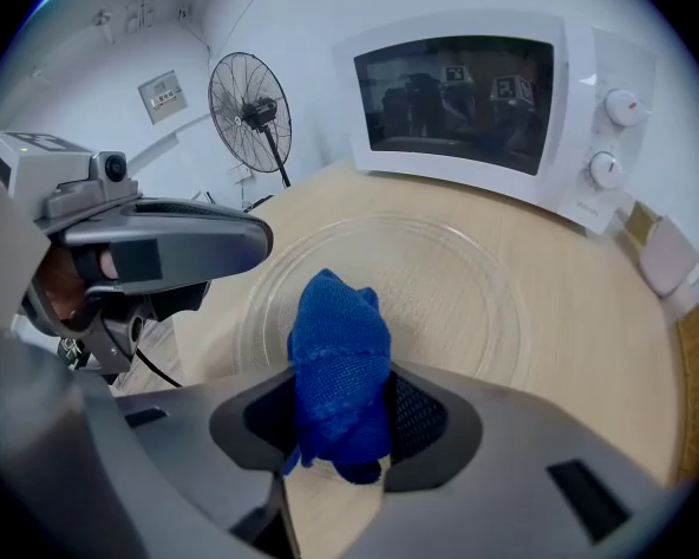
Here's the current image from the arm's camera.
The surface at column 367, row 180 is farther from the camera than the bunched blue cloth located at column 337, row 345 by 25 cm.
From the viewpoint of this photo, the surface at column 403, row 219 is 22 cm away.
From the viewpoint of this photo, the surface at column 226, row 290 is 20 cm away.
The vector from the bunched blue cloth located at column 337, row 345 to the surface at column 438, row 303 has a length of 10 cm.
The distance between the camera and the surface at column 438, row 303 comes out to 14 cm.
